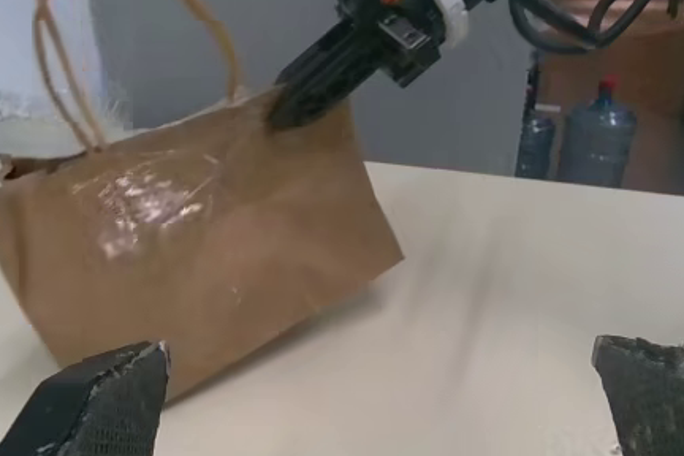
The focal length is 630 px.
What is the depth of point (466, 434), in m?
0.312
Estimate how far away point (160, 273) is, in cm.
32.9
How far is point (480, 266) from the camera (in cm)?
46.2
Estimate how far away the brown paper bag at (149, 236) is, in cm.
35.4
